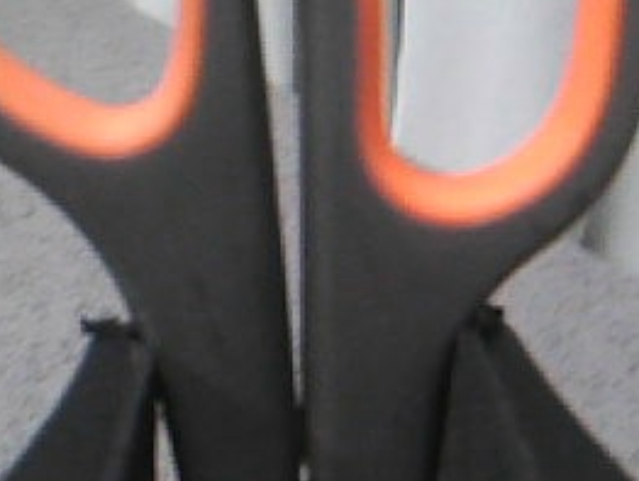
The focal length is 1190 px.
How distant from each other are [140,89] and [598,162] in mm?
542

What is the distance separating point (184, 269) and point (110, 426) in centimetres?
1.7

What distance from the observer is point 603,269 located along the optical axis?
0.503 metres

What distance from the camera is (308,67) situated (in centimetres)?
10.8

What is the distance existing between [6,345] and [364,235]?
36.3 centimetres

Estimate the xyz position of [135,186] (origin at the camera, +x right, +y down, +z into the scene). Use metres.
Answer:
(-0.016, -0.005, 0.105)

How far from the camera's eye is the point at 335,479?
111 millimetres

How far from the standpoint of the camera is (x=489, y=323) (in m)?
0.110

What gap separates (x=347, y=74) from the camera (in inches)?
4.21

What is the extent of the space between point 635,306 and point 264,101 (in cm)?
39.9

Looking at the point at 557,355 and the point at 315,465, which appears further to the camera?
the point at 557,355

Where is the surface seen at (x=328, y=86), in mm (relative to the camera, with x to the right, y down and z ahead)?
(1, -14, 107)

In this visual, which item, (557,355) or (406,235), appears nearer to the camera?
(406,235)

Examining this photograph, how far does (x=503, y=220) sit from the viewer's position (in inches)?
4.04

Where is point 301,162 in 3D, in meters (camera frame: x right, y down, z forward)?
(-0.002, -0.007, 0.112)

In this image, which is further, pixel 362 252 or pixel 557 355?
pixel 557 355

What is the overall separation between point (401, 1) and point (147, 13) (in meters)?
0.218

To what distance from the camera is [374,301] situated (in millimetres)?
103

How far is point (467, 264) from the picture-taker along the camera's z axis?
4.05 inches

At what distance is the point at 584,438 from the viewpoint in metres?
0.093
